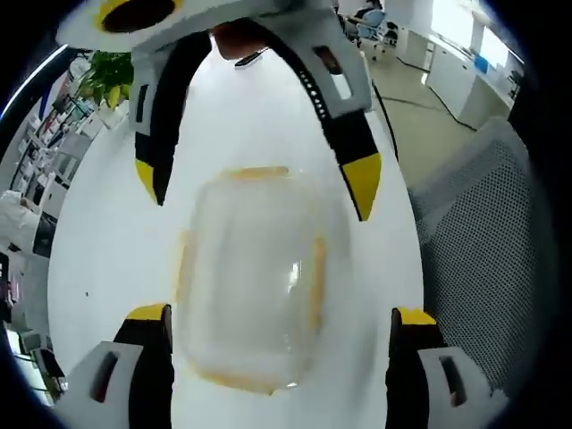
[request] Point <206, 105> and point <249, 378>: which of them is farther from the lens? Format: JSON
[reply] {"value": "point <206, 105>"}
[request] What depth would a depth sensor at the camera report for point <246, 276> in mm? Format: JSON
[reply] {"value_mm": 200}
[request] Is the separation between point <184, 360> and the camera under 350 millimetres? Format: JSON
[reply] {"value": true}
[request] What's the as-the-crow-flies distance from point <246, 276> to point <206, 105> in mm? Format: JSON
[reply] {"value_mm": 379}
